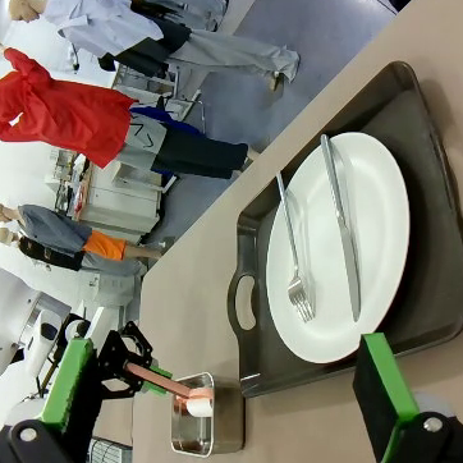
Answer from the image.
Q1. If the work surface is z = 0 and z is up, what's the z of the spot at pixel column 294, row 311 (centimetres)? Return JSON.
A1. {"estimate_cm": 1.7}

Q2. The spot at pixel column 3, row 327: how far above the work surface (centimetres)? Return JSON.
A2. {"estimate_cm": 35.3}

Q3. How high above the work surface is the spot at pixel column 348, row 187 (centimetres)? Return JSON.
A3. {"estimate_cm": 1.6}

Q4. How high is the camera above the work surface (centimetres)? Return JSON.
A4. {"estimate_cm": 32.4}

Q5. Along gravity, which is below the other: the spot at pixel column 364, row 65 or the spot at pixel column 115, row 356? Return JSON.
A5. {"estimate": "spot at pixel column 364, row 65"}

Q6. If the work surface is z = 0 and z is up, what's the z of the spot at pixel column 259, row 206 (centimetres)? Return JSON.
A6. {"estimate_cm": 1.9}

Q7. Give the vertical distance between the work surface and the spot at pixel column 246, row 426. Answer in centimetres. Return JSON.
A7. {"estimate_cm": 0.0}

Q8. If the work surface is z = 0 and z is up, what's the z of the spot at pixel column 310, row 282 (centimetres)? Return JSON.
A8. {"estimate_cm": 1.5}

